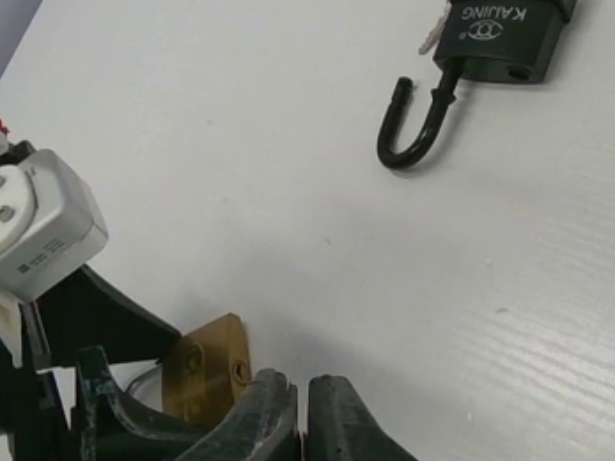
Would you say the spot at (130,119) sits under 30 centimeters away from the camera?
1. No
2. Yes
1
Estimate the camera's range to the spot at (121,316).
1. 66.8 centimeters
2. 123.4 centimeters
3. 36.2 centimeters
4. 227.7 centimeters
3
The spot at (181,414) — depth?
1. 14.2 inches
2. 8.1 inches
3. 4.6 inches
1
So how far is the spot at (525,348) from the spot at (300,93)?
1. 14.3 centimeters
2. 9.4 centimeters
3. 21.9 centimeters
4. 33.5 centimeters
3
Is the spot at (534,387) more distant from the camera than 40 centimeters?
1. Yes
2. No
2
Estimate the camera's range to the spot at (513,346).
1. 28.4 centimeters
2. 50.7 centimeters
1
